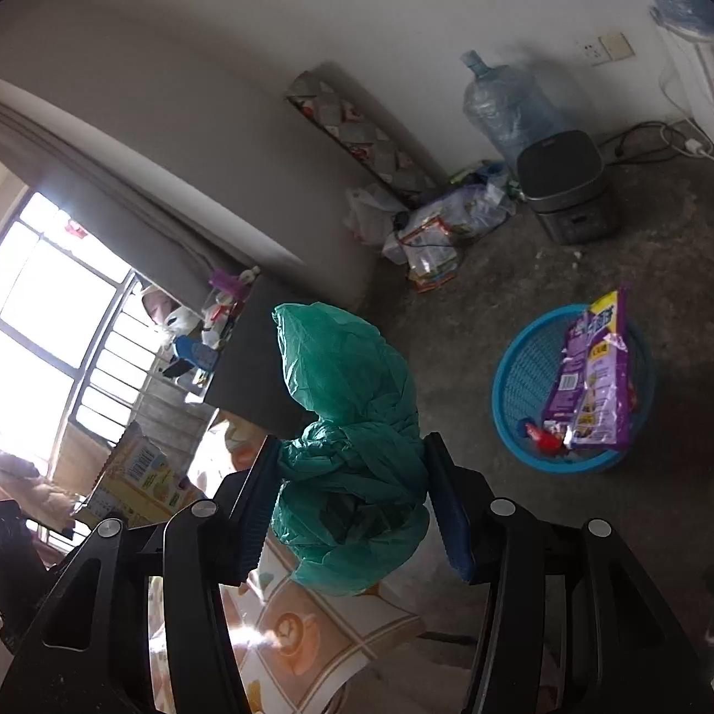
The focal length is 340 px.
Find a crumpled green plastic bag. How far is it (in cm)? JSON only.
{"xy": [348, 418], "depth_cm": 11.5}
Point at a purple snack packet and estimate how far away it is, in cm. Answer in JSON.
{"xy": [592, 374], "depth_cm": 35.9}
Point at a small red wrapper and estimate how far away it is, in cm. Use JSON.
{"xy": [540, 437], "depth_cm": 40.9}
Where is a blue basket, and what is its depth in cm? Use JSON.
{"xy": [518, 379], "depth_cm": 50.7}
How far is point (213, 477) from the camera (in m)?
0.47
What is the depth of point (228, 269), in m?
1.44
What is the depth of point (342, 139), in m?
1.12
